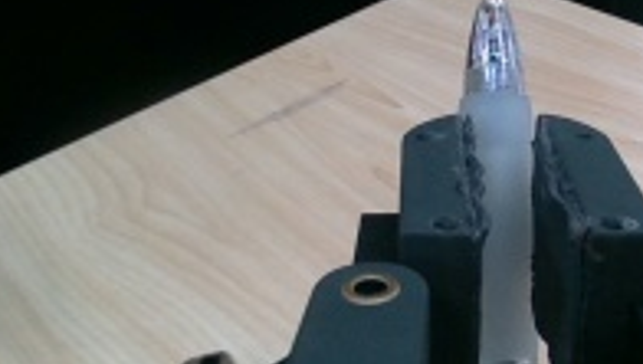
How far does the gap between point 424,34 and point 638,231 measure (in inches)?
18.39

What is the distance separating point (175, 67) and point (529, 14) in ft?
2.329

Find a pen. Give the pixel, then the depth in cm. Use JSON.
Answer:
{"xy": [500, 172], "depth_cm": 9.8}

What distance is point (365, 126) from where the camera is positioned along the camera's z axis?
1.457 feet

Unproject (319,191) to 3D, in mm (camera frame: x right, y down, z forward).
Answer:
(1, 5, 401)

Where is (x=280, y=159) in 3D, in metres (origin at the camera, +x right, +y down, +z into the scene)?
(-0.022, -0.014, 0.429)

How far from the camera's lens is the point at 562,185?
0.275 feet

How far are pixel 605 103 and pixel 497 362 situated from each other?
373mm

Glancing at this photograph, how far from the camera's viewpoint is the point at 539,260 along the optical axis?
91 mm

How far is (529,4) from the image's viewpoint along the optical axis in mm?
540

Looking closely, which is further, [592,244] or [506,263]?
[506,263]

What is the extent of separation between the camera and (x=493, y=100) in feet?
0.343

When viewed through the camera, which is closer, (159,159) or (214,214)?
(214,214)

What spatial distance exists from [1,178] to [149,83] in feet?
2.204

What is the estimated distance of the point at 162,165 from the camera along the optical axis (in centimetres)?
44.3

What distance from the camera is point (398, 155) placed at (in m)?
0.416

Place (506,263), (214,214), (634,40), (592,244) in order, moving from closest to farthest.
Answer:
(592,244), (506,263), (214,214), (634,40)

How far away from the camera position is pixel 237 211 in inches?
15.69
